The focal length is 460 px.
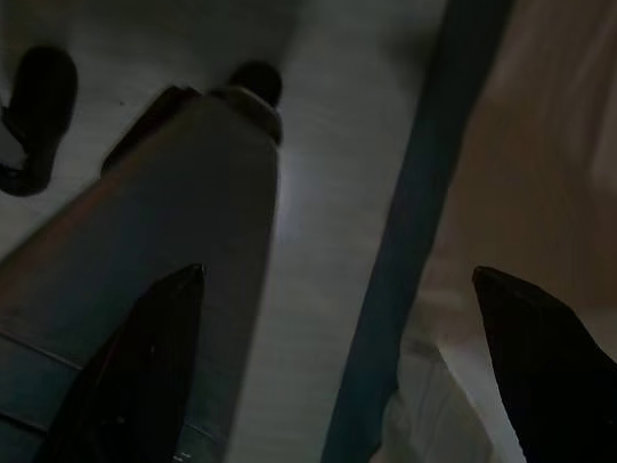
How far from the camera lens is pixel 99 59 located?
0.532 meters

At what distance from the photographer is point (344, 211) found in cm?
59.9

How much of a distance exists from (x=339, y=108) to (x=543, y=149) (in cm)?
32.7

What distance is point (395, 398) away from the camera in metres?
0.482

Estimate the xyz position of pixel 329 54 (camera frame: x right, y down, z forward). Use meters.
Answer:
(0.024, -0.209, 0.540)

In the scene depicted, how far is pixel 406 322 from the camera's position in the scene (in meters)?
0.475

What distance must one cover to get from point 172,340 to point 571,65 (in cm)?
25.8

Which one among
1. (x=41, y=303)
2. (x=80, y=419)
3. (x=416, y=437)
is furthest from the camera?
(x=416, y=437)

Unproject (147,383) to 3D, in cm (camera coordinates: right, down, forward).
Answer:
(-2.6, 2.5, 7.6)

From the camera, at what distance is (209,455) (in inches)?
4.17

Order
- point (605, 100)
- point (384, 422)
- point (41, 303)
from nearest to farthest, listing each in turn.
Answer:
1. point (41, 303)
2. point (605, 100)
3. point (384, 422)

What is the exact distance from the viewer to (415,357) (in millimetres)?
399

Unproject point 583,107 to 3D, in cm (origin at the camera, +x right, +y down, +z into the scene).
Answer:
(14.1, -6.4, 23.7)

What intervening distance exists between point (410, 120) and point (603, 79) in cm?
34.4

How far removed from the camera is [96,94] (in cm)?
54.4

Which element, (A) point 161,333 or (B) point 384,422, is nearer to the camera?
(A) point 161,333

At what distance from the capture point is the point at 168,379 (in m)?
0.085

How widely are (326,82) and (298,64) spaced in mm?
40

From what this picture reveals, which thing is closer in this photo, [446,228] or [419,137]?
[446,228]

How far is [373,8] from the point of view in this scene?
1.723 feet

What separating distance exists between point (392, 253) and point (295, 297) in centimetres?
14.4

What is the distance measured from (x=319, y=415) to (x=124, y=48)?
0.570m
